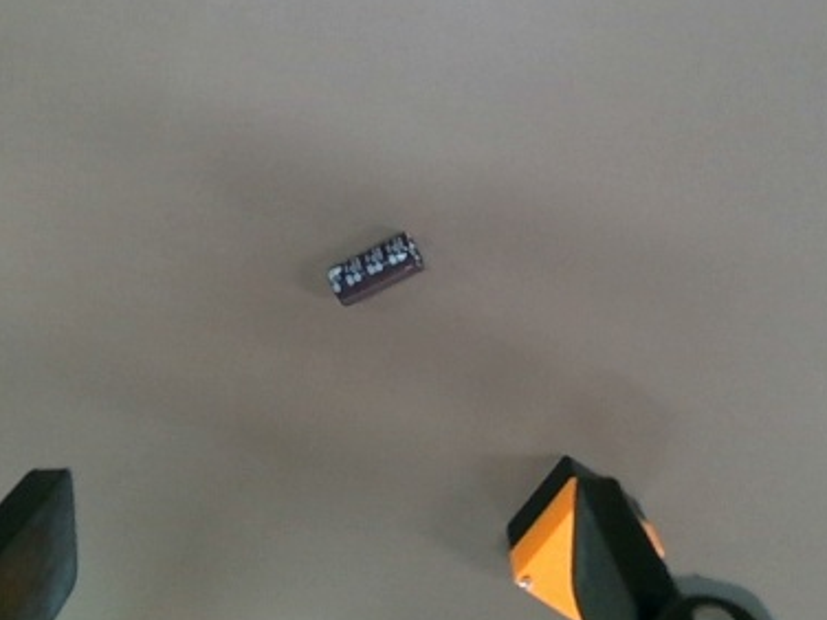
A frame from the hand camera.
Q1. how far is the hand from the small dark block at the finger tips
Roughly is fine.
A1. 42 cm

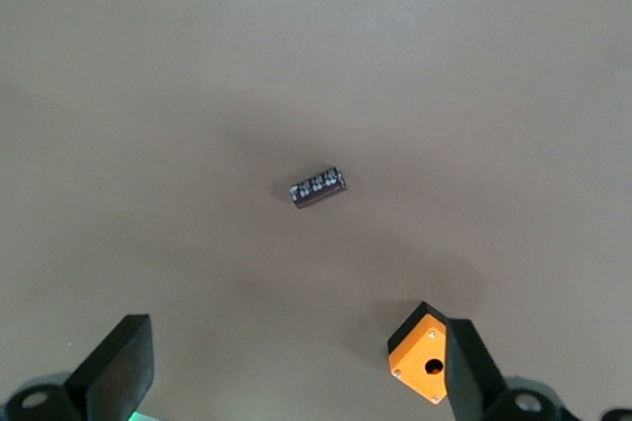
Q2. how far is the hand from the small dark ridged block at the finger tips
Roughly is fine.
A2. 42 cm

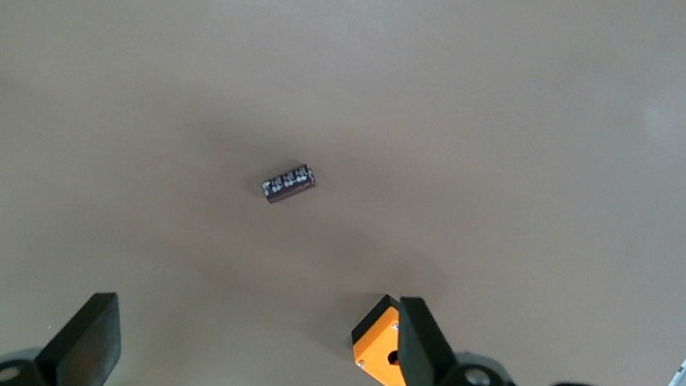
Q3. how far is the hand from the block at the finger tips
Roughly is fine.
A3. 42 cm

